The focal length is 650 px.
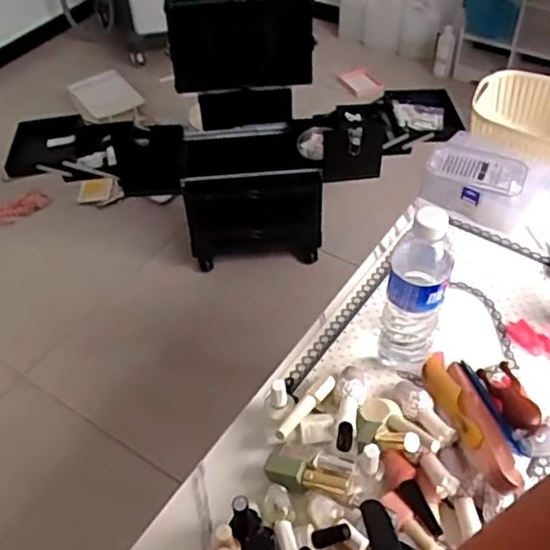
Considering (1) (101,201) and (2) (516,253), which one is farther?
(1) (101,201)

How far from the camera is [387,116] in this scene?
1.709 metres

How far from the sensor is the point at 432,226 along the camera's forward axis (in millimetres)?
606

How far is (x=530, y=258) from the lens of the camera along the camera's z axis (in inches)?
34.50

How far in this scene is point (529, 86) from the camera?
100.9cm

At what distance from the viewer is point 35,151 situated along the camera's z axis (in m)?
1.604

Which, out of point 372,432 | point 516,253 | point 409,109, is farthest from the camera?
point 409,109

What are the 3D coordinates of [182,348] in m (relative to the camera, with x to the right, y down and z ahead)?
(-0.287, 0.229, 2.014)

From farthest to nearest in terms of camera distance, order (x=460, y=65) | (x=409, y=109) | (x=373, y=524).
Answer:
(x=460, y=65)
(x=409, y=109)
(x=373, y=524)

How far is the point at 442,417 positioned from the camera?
68.4cm

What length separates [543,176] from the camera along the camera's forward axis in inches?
36.57

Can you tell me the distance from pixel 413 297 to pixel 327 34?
86.85 inches

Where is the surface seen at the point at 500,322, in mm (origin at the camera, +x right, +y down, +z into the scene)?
(276, 58, 798)

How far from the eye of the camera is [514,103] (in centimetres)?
104.7

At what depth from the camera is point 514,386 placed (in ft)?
2.323

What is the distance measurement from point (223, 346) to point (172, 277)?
297mm

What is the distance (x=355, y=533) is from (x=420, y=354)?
22.9 centimetres

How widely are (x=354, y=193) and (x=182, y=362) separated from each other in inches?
30.53

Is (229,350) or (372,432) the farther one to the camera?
(229,350)

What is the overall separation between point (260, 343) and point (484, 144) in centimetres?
124.4

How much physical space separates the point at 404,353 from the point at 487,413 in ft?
0.360

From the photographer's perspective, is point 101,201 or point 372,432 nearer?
point 372,432

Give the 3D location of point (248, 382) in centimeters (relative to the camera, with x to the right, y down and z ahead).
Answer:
(-8.5, 34.9, 211.1)
